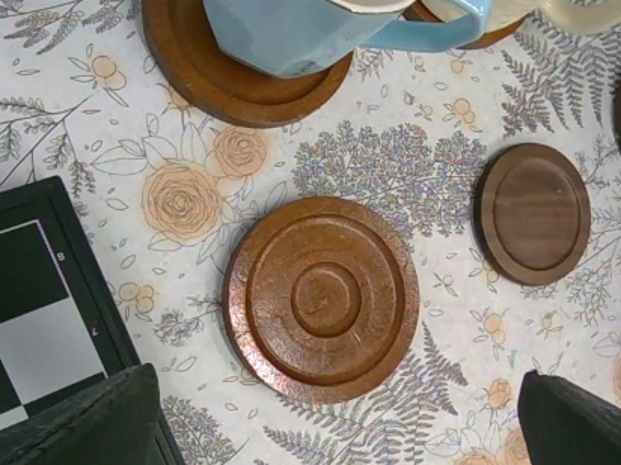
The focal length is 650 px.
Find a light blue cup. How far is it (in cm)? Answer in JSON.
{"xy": [308, 0], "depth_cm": 22.7}
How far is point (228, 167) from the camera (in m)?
0.331
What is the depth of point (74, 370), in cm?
28.3
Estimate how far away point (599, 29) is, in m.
0.376
